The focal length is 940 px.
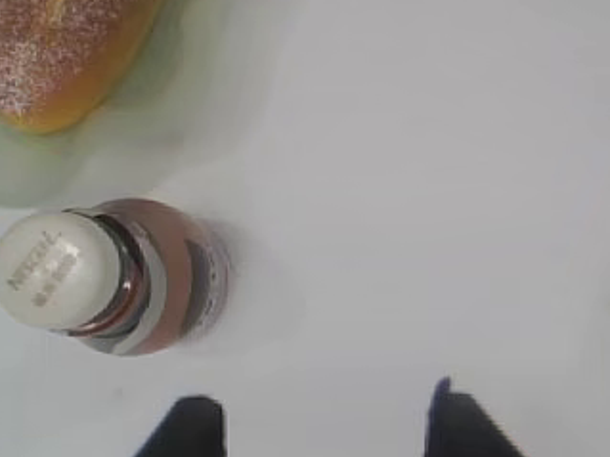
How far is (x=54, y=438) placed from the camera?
41.3 cm

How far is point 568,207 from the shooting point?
0.406m

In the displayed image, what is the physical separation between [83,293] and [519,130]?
22.7 centimetres

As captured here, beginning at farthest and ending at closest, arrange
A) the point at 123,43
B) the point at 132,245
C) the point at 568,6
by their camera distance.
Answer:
the point at 568,6 → the point at 123,43 → the point at 132,245

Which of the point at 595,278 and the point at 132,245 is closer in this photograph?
the point at 132,245

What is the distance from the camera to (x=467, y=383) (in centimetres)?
40.3

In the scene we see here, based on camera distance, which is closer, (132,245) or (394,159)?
(132,245)

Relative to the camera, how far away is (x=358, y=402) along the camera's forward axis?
406 mm

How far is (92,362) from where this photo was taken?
414mm

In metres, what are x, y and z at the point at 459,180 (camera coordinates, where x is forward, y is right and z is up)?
(0.409, 0.068, 0.021)

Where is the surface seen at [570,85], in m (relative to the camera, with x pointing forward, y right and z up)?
(0.409, 0.116, 0.062)

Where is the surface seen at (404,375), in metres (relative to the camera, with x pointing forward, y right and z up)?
(0.405, 0.043, -0.063)

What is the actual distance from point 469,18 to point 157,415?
222 mm

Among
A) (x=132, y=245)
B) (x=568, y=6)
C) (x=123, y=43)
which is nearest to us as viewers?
(x=132, y=245)

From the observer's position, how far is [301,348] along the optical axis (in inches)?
16.09

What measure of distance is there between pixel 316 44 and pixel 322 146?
46 mm

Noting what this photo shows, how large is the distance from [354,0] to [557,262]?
0.145m

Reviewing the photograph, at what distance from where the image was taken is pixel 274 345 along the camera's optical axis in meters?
0.410

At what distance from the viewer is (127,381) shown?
0.413 meters

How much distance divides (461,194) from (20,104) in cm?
18.9

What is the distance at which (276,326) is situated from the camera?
41.0 centimetres

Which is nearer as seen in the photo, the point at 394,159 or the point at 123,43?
the point at 123,43

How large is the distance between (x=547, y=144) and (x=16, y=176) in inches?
9.00
